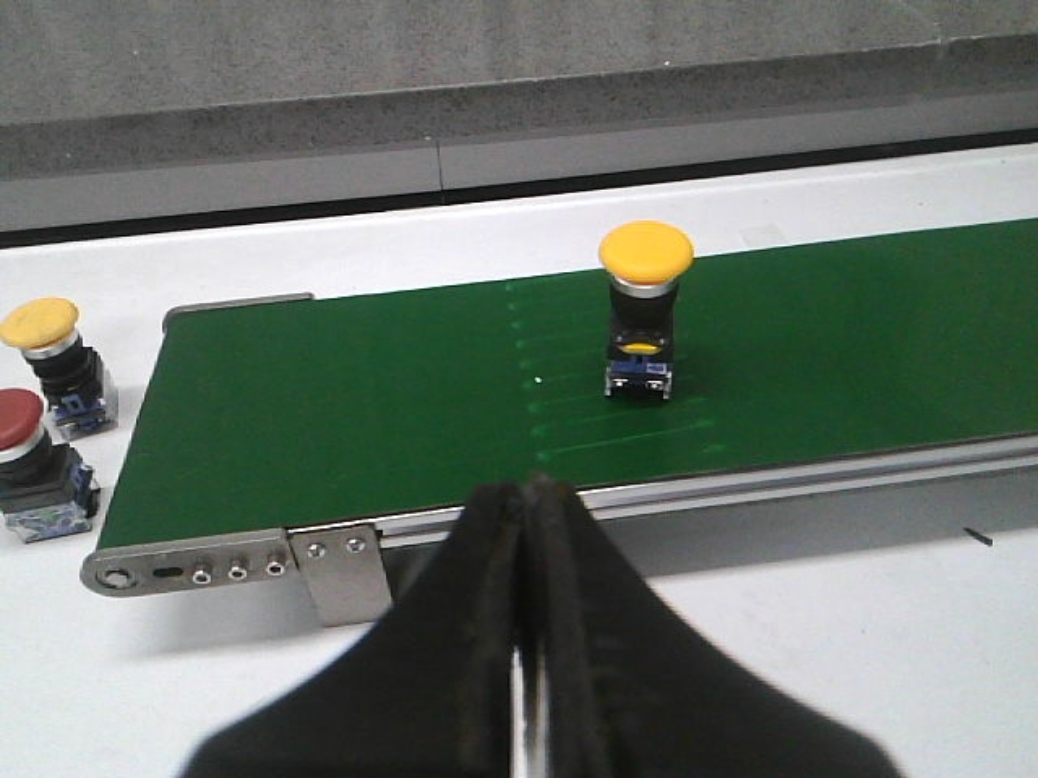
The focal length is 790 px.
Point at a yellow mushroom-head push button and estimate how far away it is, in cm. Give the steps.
Position in the image: (643, 255)
Edge pixels: (646, 221), (646, 394)
Size in the image = 394 − 221 = 173 px
Actual size ≈ 7.7 cm
Depth = focal length × actual size / size in the image = 790 × 7.7 / 173 = 35.2 cm
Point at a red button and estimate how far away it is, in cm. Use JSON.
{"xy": [20, 406], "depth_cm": 36.7}
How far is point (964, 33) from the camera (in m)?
0.593
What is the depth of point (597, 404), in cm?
36.1
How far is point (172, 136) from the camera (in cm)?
55.9
